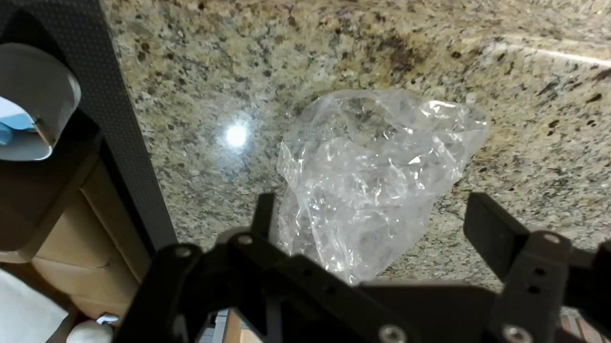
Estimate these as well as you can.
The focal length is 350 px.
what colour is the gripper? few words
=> Black
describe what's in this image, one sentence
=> A wrist-camera view of a black gripper over a speckled granite-like surface with a crumpled clear plastic bag on it, and a grey cup-like container and tan upholstery off to the left.
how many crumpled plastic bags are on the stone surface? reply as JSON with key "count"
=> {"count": 1}
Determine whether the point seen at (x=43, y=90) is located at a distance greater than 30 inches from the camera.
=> Yep
